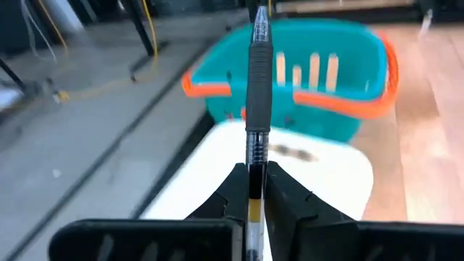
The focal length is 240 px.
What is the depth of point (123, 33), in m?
3.412
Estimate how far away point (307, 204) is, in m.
0.067
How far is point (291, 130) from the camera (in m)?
0.267
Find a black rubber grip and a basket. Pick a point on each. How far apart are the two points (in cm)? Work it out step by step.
Black rubber grip: at (262, 50), depth ≈ 9.5 cm
Basket: at (332, 93), depth ≈ 21.4 cm
Offset across the image ≈ 7.9 cm
Depth offset = 21.4 - 9.5 = 11.9 cm
Distance = sqrt(offset across the image^2 + depth offset^2) = sqrt(7.9^2 + 11.9^2) = 14.3 cm
